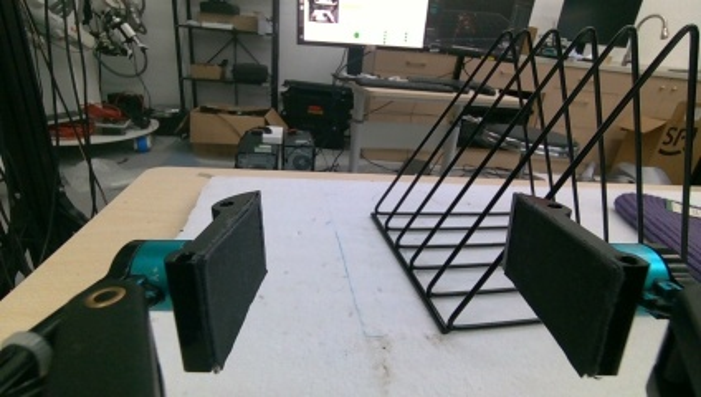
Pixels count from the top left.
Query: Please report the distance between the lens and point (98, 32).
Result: Looks like 2.2 metres.
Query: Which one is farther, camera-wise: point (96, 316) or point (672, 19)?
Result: Point (672, 19) is the more distant one.
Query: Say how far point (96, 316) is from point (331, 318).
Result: Estimated: 0.2 metres.
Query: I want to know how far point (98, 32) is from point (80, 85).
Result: About 0.4 metres.
